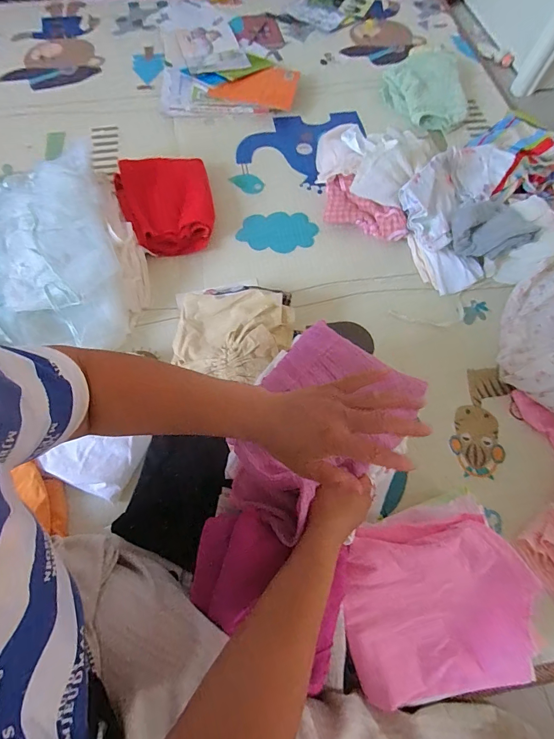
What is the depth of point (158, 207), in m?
0.70
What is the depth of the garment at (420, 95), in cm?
87.8
